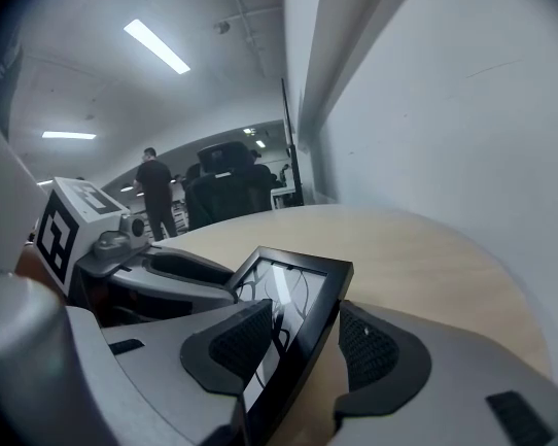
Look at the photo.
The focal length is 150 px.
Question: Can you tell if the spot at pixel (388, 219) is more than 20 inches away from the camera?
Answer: No

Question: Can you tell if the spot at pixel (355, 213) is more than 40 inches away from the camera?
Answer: No

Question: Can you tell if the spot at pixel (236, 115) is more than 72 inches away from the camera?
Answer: Yes

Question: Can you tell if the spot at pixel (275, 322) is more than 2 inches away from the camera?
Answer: Yes

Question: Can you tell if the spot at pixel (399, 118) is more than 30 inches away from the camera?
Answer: No

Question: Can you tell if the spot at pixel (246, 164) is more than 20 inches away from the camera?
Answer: Yes

